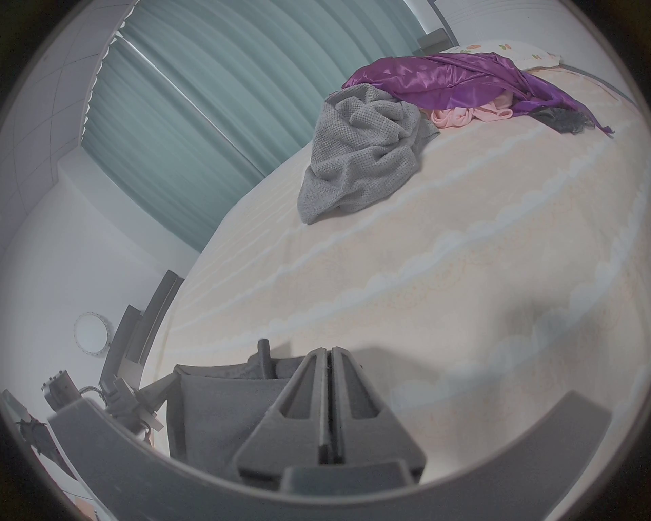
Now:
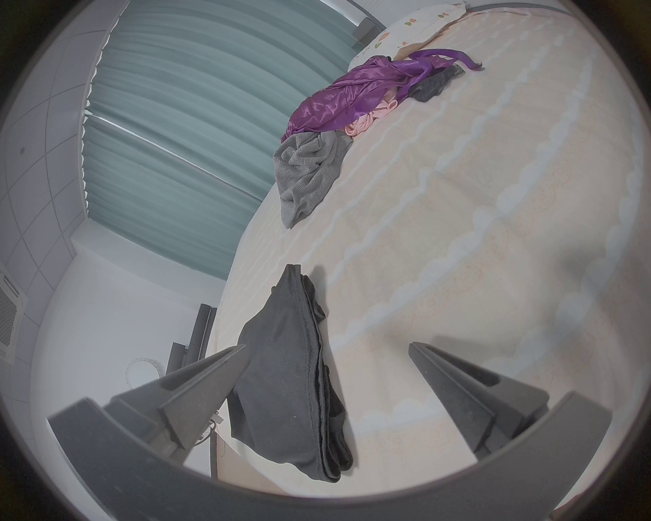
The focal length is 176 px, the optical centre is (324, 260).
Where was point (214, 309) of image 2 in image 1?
[179, 281]
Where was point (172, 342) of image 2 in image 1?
[128, 304]
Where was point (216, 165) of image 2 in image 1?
[227, 125]
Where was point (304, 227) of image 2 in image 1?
[345, 233]
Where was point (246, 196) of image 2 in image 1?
[250, 168]
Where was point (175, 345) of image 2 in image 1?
[130, 308]
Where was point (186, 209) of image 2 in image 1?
[180, 164]
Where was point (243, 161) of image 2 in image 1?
[258, 129]
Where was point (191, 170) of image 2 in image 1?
[199, 123]
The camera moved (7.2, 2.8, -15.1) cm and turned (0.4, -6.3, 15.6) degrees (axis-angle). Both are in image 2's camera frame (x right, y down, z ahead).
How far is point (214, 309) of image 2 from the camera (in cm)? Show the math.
Same point in image 1: (179, 281)
Lens distortion: too large to triangulate
Depth: about 222.9 cm
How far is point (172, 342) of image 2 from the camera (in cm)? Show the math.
Same point in image 1: (128, 304)
Lens distortion: too large to triangulate
Depth: about 183.6 cm
